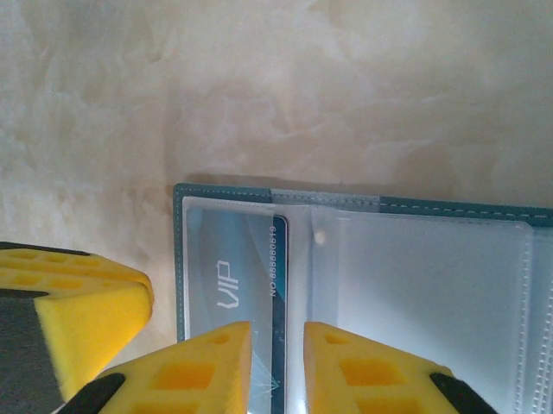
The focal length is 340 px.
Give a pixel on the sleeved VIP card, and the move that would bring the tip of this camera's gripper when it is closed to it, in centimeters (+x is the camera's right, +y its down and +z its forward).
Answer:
(229, 276), offset (-2.1, -0.7, 5.2)

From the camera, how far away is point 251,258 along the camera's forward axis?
136 mm

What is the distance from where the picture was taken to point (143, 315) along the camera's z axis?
0.13 metres

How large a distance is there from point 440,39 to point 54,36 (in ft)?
0.85

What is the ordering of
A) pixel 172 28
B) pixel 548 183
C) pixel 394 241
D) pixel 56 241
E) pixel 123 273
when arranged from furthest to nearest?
pixel 56 241
pixel 172 28
pixel 123 273
pixel 394 241
pixel 548 183

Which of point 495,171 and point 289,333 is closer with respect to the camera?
point 495,171

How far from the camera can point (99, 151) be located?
0.706ft

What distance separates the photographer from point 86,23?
0.693 ft

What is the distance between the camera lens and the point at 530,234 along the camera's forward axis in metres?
0.09

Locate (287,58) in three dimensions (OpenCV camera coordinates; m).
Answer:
(0.004, -0.058, 0.129)

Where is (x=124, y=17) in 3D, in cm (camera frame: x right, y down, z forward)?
(-8.4, -10.8, 18.7)

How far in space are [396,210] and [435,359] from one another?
0.05 meters

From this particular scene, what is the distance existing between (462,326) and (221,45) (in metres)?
0.14

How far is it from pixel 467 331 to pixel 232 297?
8.8 centimetres

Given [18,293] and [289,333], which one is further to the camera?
[289,333]

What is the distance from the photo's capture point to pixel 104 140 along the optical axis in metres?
0.21

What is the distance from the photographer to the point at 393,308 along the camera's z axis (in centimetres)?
11.2

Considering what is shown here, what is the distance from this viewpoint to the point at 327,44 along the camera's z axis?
0.390 feet
